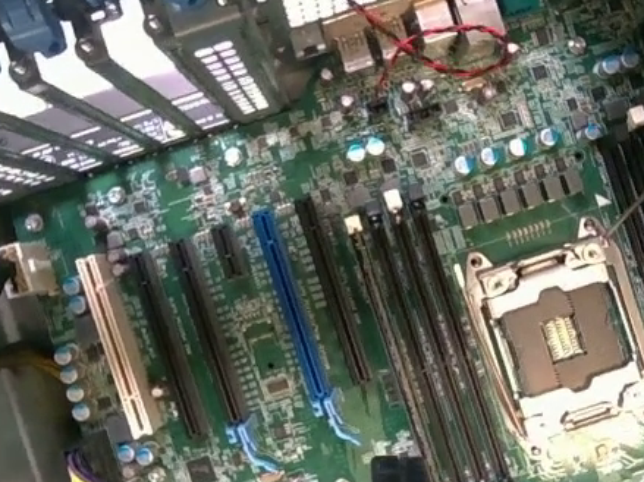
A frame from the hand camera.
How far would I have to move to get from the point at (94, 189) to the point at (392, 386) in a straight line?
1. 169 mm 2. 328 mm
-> 1
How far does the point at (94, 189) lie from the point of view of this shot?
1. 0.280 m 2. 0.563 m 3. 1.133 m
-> 1
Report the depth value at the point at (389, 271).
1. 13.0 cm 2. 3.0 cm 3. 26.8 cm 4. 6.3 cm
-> 3
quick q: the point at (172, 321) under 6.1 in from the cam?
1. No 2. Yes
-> 1
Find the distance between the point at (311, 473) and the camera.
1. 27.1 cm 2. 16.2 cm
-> 1
